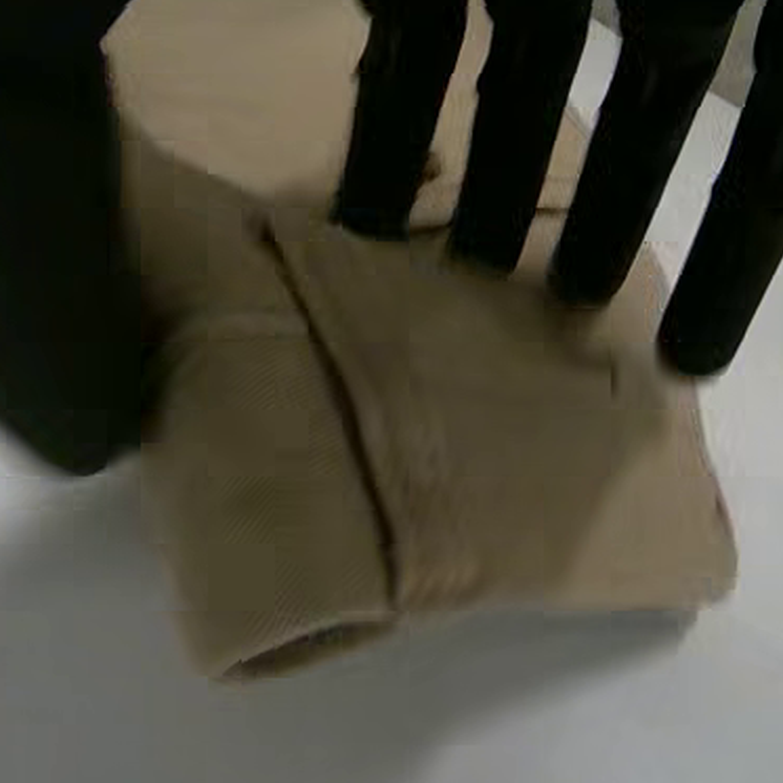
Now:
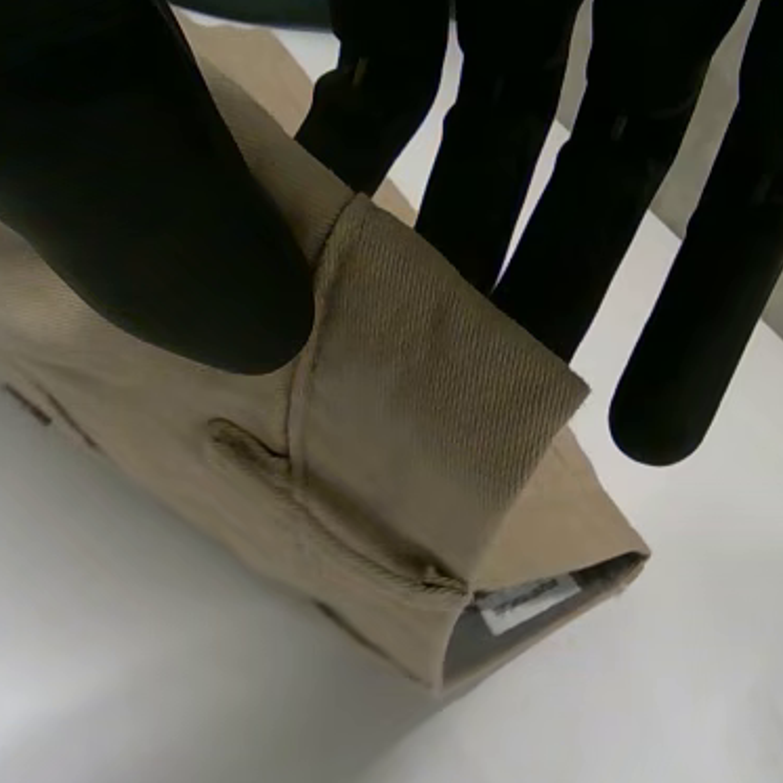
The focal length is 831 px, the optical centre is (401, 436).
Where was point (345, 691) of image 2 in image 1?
[616, 613]
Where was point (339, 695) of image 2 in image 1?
[611, 621]
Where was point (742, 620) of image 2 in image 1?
out of view
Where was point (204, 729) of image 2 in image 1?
[464, 729]
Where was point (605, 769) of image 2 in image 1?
out of view
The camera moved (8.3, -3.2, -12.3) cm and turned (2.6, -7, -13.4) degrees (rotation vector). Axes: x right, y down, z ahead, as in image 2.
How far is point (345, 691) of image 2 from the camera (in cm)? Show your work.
Same point in image 1: (616, 613)
Lens distortion: small
Without the rotation = (616, 613) rotated by (-2.6, 7, 13.4) degrees = (676, 720)
Disparity in x = 676 - 345 = 331 px
Pixels from centre = 676 - 401 = 275 px
Depth = (focal length * move right - pixels from centre * move ahead) / disparity = (831 * 8.3 - 275 * (-12.3)) / 331 = (6897.3 - (-3382.5)) / 331 = 10279.8 / 331 = 31.1 cm
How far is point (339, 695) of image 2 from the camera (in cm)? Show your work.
Same point in image 1: (611, 621)
Lens distortion: small
Without the rotation = (611, 621) rotated by (-2.6, 7, 13.4) degrees = (669, 726)
Disparity in x = 669 - 339 = 330 px
Pixels from centre = 669 - 401 = 268 px
Depth = (focal length * move right - pixels from centre * move ahead) / disparity = (831 * 8.3 - 268 * (-12.3)) / 330 = (6897.3 - (-3296.4)) / 330 = 10193.7 / 330 = 30.9 cm
